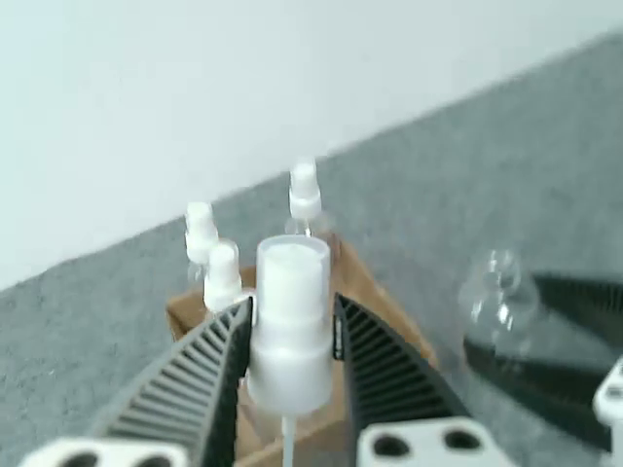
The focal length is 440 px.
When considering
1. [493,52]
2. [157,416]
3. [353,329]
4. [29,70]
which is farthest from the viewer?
[493,52]

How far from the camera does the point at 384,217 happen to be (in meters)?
0.459

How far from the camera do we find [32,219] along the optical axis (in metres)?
0.483

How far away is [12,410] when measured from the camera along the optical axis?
0.360 metres

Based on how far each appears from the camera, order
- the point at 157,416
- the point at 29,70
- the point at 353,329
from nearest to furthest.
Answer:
the point at 157,416 < the point at 353,329 < the point at 29,70

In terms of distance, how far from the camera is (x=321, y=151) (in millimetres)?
555

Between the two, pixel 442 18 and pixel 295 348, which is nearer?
pixel 295 348

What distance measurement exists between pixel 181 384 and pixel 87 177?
17.77 inches

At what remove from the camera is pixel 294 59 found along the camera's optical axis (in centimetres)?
47.7

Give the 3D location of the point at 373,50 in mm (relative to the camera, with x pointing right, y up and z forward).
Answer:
(72, 214, 503)

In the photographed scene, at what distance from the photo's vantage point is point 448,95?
57.5 centimetres

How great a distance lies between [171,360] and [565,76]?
0.650 meters

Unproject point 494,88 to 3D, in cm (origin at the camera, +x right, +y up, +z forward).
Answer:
(24.4, 19.8, 58.4)

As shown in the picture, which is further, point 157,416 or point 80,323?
point 80,323

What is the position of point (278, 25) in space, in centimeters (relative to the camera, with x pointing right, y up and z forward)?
(-3.2, 21.6, 44.9)

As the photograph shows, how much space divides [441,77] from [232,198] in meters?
0.305

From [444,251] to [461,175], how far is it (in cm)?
11.1

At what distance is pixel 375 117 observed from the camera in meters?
0.555

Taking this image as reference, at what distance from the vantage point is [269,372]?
118 millimetres

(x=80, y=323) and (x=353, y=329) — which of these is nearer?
(x=353, y=329)

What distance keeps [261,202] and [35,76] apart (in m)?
0.247

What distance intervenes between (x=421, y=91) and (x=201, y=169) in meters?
0.290

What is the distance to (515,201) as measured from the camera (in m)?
0.447
